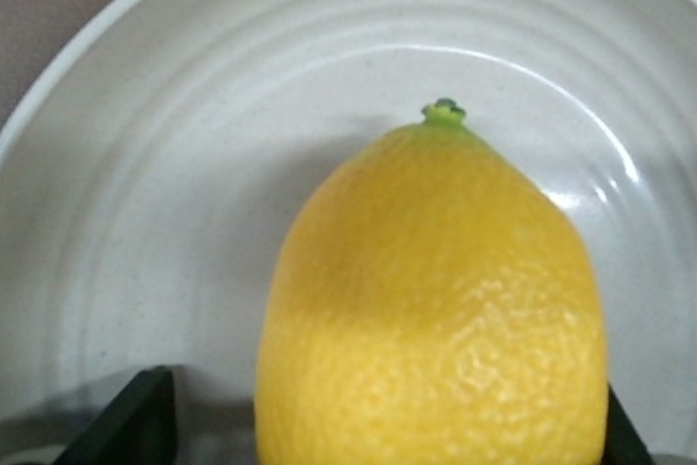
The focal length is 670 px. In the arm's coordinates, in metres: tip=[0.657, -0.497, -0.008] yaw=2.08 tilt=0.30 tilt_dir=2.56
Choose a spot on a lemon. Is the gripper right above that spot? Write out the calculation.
Lemon: at (432, 399)
Going straight down, the gripper lands at: (374, 405)
Gap right in the picture ~ -0.006 m (as if seen from straight overhead; perspective puts the point's pixel right of the landing spot)
Gap up in the picture ~ 0.023 m
Picture right, in the arm's axes = (cos(yaw), sin(yaw)) = (cos(2.08), sin(2.08)) = (-0.487, 0.873)
Picture up, in the arm's axes = (-sin(yaw), cos(yaw)) = (-0.873, -0.487)
Move = gap right * picture right + gap up * picture up = -0.006 * (-0.487, 0.873) + 0.023 * (-0.873, -0.487) = (-0.017, -0.016) m
New position = tip + move = (0.657, -0.497) + (-0.017, -0.016) = (0.640, -0.513) m
Length of the move = sqrt((-0.017)**2 + (-0.016)**2) = 0.023 m
Lined up (within 0.02 m)? 0.023 >= 0.02, so no
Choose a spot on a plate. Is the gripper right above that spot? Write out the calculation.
Plate: at (146, 177)
Going straight down, the gripper lands at: (374, 405)
Gap right in the picture ~ -0.050 m
Gap up in the picture ~ 0.056 m
Picture right, in the arm's axes = (cos(yaw), sin(yaw)) = (cos(2.08), sin(2.08)) = (-0.487, 0.873)
Picture up, in the arm's axes = (-sin(yaw), cos(yaw)) = (-0.873, -0.487)
Move = gap right * picture right + gap up * picture up = -0.050 * (-0.487, 0.873) + 0.056 * (-0.873, -0.487) = (-0.025, -0.071) m
New position = tip + move = (0.657, -0.497) + (-0.025, -0.071) = (0.632, -0.568) m
Length of the move = sqrt((-0.025)**2 + (-0.071)**2) = 0.075 m
Lined up (within 0.02 m)? 0.075 >= 0.02, so no
